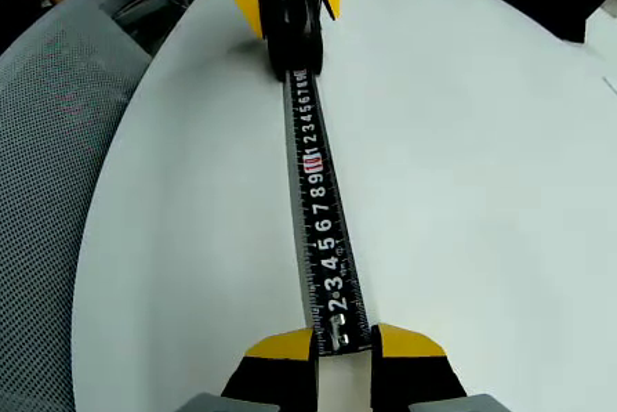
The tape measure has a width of 3 centimetres.
